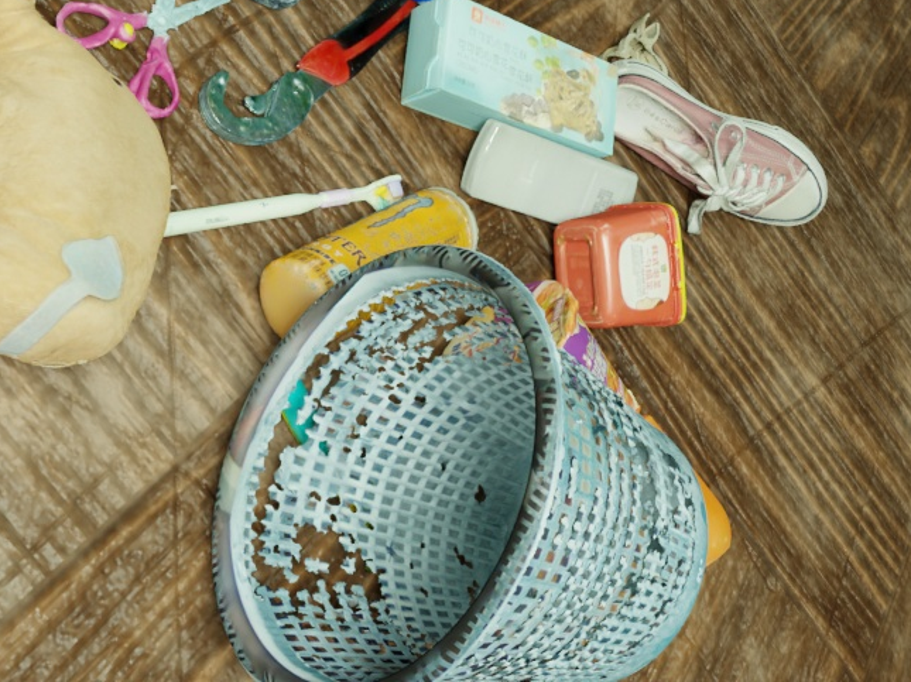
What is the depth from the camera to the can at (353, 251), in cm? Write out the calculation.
Opposite edges: (261, 306), (471, 209)
True size across the view ≈ 14.3 cm
Size in the image = √((471 − 261)² + (306 − 209)²) = 231 px
Focal length ≈ 1300 px
Distance = focal length × true size / size in the image = 1300 × 14.3 / 231 = 80.5 cm
